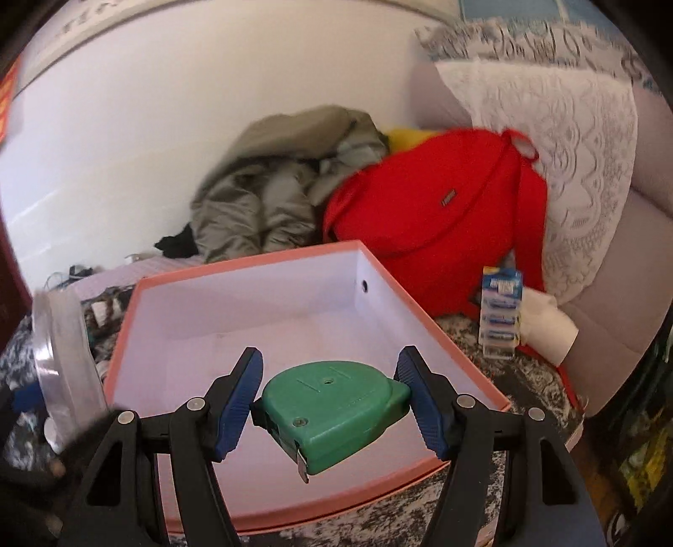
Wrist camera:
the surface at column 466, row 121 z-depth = 504 mm
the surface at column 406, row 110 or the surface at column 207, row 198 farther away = the surface at column 406, row 110
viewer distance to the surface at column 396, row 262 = 445 mm
